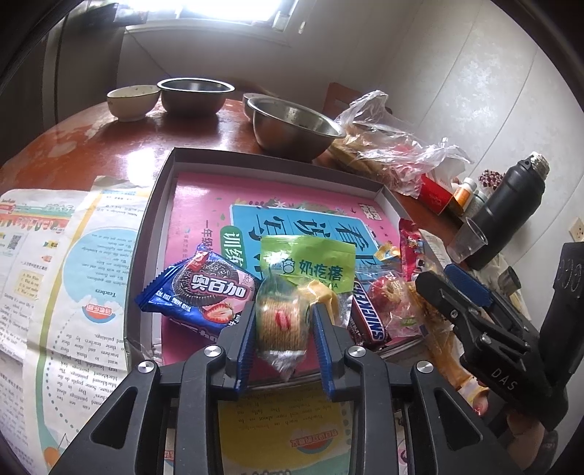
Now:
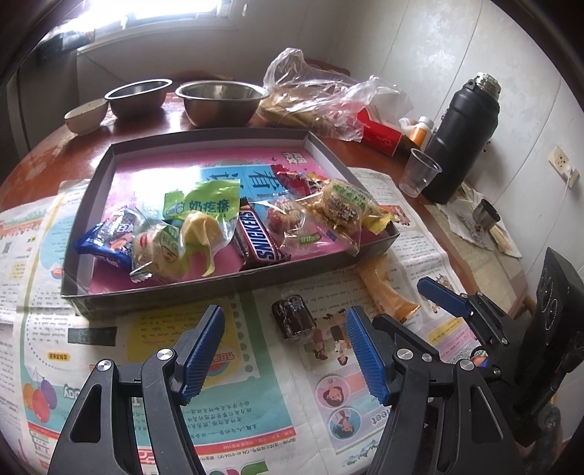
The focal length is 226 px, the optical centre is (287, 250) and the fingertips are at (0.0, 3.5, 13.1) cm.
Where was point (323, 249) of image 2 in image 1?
[420, 332]
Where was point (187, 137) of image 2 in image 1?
[263, 163]
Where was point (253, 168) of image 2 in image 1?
[337, 220]
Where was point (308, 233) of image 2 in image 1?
[410, 316]
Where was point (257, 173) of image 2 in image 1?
[343, 226]
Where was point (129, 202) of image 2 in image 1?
[202, 236]
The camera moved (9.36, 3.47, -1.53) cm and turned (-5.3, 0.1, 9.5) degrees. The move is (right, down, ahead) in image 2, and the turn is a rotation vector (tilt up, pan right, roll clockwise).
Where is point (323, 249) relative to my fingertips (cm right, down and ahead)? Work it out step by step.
Match in image 1: (420, 332)
Lens distortion: too large to triangulate
Depth by eye ≈ 18.9 cm
Right of the camera = (x − centre x) × depth / focal length = (323 − 287) × 18.9 / 226 = 3.0 cm
Down from the camera = (y − centre y) × depth / focal length = (249 − 250) × 18.9 / 226 = -0.1 cm
Offset = (right, down, depth) − fingertips = (3.0, -0.1, 18.9) − (0.0, 3.5, 13.1) = (3.0, -3.6, 5.8) cm
Between the fingers? no
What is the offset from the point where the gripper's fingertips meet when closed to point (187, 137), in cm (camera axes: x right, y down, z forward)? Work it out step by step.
Match in image 1: (263, 163)
Lens distortion: too large to triangulate
Depth by eye ≈ 25.6 cm
Right of the camera ≈ -13.6 cm
Down from the camera ≈ -15.3 cm
Offset = (right, down, depth) − fingertips = (-13.6, -15.3, 25.6) − (0.0, 3.5, 13.1) = (-13.6, -18.8, 12.5) cm
Between the fingers? no
